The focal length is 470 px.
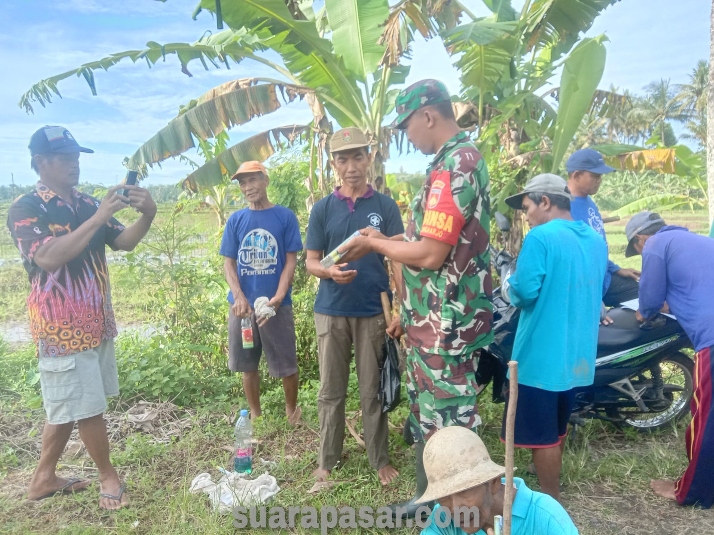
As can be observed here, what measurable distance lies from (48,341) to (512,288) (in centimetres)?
239

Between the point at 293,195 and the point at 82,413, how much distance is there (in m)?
2.81

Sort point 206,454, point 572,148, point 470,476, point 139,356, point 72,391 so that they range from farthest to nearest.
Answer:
point 572,148 → point 139,356 → point 206,454 → point 72,391 → point 470,476

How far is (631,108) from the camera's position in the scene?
6707 millimetres

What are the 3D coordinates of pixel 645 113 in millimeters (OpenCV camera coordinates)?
(22123, -11839, 36250)

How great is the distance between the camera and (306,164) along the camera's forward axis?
4.84 m

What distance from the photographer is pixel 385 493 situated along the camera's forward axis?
108 inches

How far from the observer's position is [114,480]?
2715 mm

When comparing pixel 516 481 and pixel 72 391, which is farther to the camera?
pixel 72 391

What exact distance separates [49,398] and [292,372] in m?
1.56

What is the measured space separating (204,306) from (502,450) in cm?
283

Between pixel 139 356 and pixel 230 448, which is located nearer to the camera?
pixel 230 448

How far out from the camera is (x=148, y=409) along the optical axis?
3.74 metres

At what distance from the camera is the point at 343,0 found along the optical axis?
404 cm

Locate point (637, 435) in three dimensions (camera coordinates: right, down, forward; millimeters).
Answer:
(1977, 1189, 3342)

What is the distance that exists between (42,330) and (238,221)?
56.9 inches

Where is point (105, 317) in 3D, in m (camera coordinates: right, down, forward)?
(-1.43, 0.28, 2.69)

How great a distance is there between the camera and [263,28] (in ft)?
12.6

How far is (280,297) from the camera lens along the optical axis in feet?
11.2

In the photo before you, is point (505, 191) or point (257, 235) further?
point (505, 191)

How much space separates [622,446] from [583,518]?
0.96 m

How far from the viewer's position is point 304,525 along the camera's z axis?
241 centimetres

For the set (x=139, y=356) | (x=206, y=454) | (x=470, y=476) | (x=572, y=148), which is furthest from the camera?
(x=572, y=148)
